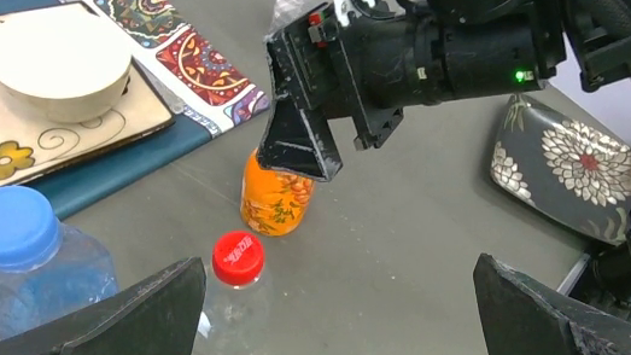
(1) Does the blue cap at <10, 225> sit sideways between the orange juice bottle at <275, 197> and the image's right edge?
Solution: no
(2) With one ping from a sonar on the camera, would it pick up the echo off the blue cap at <10, 225> after the one off the orange juice bottle at <275, 197>?
Solution: no
(3) If a spotlight sweeping sideways lit the orange juice bottle at <275, 197> first and then the blue cap at <10, 225>, which way was it moving, right or left?
Solution: left
